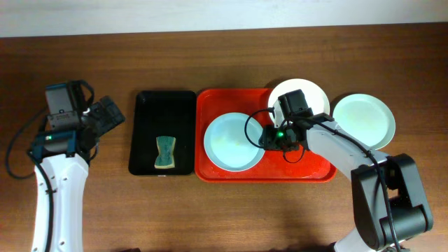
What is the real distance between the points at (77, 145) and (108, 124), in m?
0.195
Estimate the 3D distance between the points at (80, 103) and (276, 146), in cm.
47.6
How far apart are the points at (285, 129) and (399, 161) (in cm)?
34.0
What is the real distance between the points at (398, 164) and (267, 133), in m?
0.385
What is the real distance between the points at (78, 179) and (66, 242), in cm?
9.9
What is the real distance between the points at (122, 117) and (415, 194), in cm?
57.2
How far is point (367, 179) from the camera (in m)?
0.462
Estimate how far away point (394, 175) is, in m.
0.504
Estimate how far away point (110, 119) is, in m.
0.684
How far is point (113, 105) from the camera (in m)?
0.700
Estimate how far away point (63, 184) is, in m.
0.460
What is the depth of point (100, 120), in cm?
68.0
